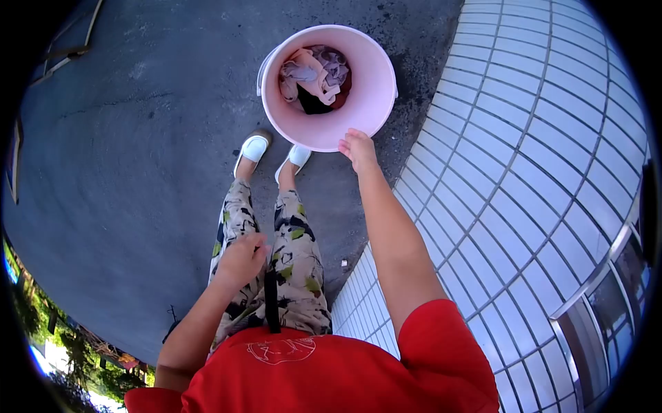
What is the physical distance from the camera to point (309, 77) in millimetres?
562

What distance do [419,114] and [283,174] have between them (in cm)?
67.3

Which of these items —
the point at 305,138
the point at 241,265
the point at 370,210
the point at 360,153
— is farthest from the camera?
the point at 305,138

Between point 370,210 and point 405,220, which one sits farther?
point 370,210

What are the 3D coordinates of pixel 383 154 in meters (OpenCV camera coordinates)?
(0.254, -0.280, 0.977)

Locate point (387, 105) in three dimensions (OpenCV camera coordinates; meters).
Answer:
(0.153, -0.294, 0.516)

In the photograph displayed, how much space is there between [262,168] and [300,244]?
1.495ft

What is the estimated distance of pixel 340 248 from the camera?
1339 mm

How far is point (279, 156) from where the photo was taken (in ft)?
2.88

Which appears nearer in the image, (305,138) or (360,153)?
(360,153)

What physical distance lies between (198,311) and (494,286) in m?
0.78

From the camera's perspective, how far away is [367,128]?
59.4cm

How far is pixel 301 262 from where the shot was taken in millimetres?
581

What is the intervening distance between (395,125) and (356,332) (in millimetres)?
1395

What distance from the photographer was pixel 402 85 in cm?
76.3

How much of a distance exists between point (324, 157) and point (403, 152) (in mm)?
391

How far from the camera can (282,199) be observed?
0.76 meters

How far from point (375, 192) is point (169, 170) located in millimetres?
951

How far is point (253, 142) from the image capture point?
2.534ft

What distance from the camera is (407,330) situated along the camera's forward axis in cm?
21.7

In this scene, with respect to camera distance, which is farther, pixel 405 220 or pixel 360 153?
pixel 360 153

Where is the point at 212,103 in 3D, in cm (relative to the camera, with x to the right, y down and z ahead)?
(-47.3, -43.9, 67.7)

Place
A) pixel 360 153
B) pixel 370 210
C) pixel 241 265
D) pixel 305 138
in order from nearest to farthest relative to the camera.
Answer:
1. pixel 241 265
2. pixel 370 210
3. pixel 360 153
4. pixel 305 138
